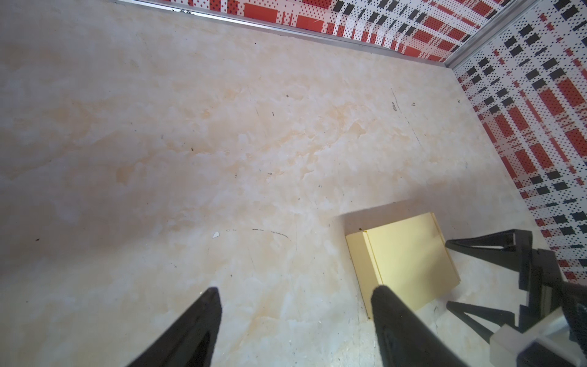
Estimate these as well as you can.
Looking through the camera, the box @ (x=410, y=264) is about 27.6cm away.
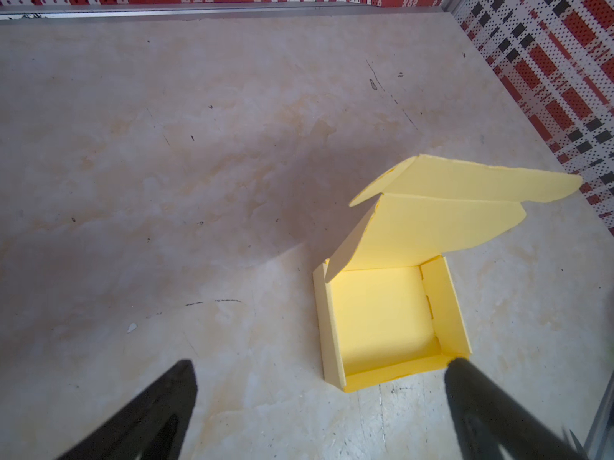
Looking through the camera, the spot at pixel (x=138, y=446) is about 7.1cm away.
